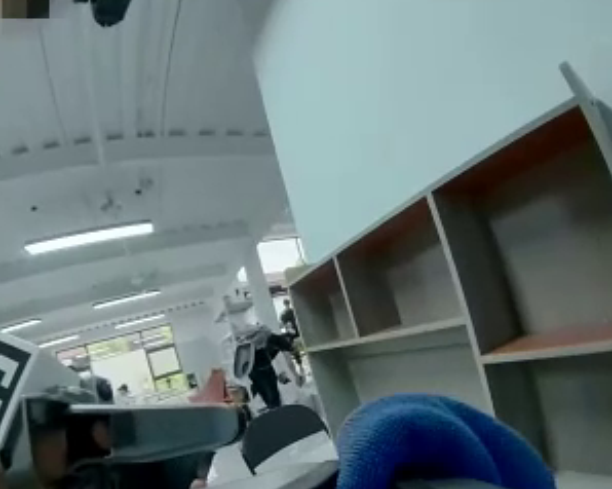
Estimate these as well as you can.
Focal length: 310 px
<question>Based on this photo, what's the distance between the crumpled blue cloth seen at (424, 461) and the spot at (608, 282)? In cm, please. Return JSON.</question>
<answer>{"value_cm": 47.7}</answer>
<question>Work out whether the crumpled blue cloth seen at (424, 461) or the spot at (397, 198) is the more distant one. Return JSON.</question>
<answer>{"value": "spot at (397, 198)"}</answer>
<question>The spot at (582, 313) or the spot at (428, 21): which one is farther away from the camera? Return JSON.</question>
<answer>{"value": "spot at (428, 21)"}</answer>
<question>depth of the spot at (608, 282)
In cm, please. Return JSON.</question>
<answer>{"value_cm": 32.6}</answer>
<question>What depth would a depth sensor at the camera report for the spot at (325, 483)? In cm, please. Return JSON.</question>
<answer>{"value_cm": 7.8}</answer>
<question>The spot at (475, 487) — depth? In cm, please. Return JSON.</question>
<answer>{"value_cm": 6.0}</answer>
